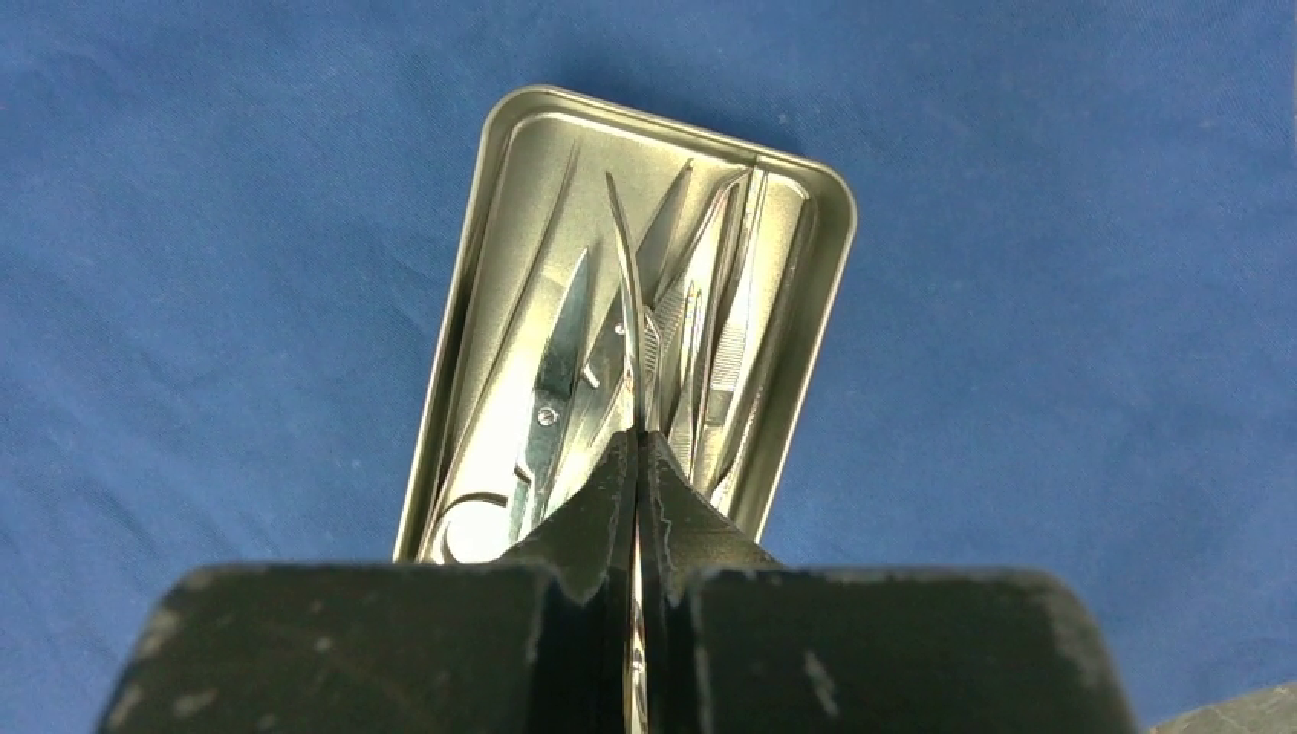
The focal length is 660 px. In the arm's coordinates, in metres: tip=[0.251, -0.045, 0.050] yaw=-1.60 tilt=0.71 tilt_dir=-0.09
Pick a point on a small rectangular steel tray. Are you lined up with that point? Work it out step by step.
Small rectangular steel tray: pixel (731, 214)
Spot straight below the gripper: (634, 415)
Gap right in the picture ≈ 0.025 m
Gap up in the picture ≈ 0.052 m
Picture right, in the arm's axes = (cos(yaw), sin(yaw)) = (cos(-1.60), sin(-1.60)) = (-0.029, -1.000)
Picture up, in the arm's axes = (-sin(yaw), cos(yaw)) = (1.000, -0.029)
Move = gap right · picture right + gap up · picture up = 0.025 · (-0.029, -1.000) + 0.052 · (1.000, -0.029) = (0.051, -0.027) m
New position = tip + move = (0.251, -0.045) + (0.051, -0.027) = (0.302, -0.072) m
Distance to move = √(0.051² + (-0.027)²) = 0.058 m
Lined up (within 0.02 m)? 0.058 ≥ 0.02, so no
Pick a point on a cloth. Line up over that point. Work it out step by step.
Cloth: pixel (1046, 427)
Spot straight below the gripper: (634, 415)
Gap right in the picture ≈ 0.121 m
Gap up in the picture ≈ -0.008 m
Picture right, in the arm's axes = (cos(yaw), sin(yaw)) = (cos(-1.60), sin(-1.60)) = (-0.029, -1.000)
Picture up, in the arm's axes = (-sin(yaw), cos(yaw)) = (1.000, -0.029)
Move = gap right · picture right + gap up · picture up = 0.121 · (-0.029, -1.000) + (-0.008) · (1.000, -0.029) = (-0.012, -0.121) m
New position = tip + move = (0.251, -0.045) + (-0.012, -0.121) = (0.239, -0.166) m
Distance to move = √((-0.012)² + (-0.121)²) = 0.122 m
Lined up before moving (within 0.02 m)? 0.122 ≥ 0.02, so no
